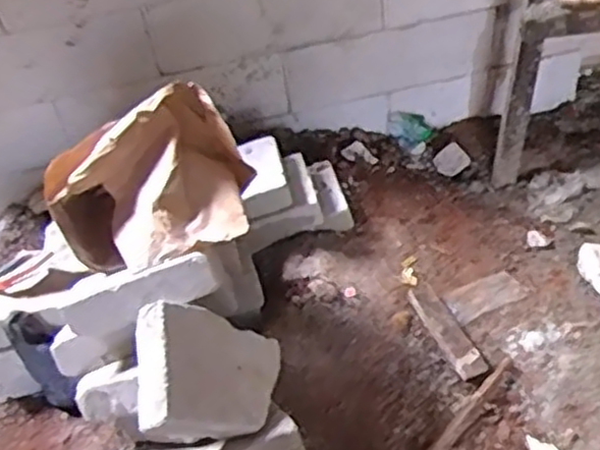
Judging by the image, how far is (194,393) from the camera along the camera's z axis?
3.769ft

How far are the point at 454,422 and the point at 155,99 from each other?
34.00 inches

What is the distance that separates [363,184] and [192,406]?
3.108 ft

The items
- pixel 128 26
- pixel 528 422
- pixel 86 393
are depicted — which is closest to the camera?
pixel 86 393

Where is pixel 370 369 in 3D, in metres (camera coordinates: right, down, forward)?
(0.150, 0.306, 1.547)

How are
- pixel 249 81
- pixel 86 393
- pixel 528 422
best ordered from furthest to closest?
pixel 249 81 > pixel 528 422 > pixel 86 393

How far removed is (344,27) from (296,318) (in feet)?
2.43

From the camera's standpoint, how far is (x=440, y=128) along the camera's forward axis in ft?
6.95

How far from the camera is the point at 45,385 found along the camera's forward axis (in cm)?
149.6

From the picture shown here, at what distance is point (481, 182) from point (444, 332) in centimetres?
57.6

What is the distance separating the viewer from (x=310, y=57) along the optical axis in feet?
6.10

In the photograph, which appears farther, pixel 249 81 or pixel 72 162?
pixel 249 81

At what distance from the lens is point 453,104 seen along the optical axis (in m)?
2.08

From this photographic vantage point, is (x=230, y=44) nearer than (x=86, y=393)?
No

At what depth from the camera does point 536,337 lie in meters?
1.64

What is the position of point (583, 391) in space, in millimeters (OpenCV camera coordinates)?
(606, 356, 1539)

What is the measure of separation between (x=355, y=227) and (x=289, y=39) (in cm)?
49.1

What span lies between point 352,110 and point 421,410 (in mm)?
857

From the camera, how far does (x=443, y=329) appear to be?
5.276 ft

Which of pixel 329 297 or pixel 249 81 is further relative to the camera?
pixel 249 81

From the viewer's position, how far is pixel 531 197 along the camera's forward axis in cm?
193.5

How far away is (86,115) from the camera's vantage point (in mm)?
1911

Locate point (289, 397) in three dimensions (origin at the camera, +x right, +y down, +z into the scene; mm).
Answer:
(-20, 346, 1469)
